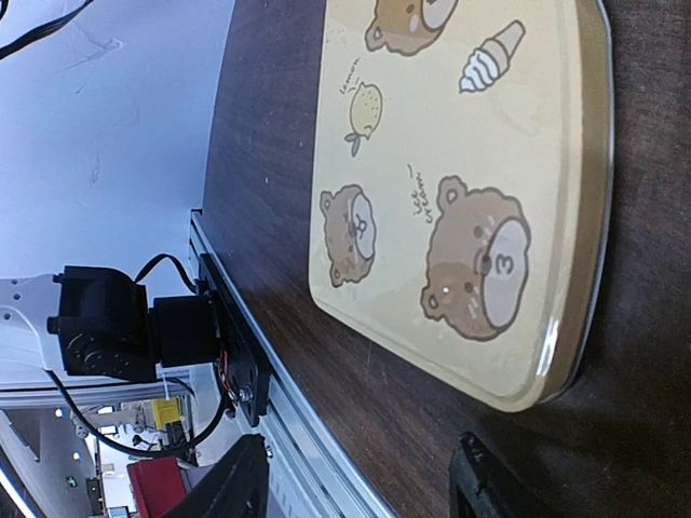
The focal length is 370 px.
Measured from the camera, the lid at (464, 183) is 9.1 cm away.
Subtracting the depth of point (558, 124) from that of point (343, 248) gives 7.2 cm.
Straight-line distance, point (558, 364) to the lid at (464, 183): 5.1 cm.
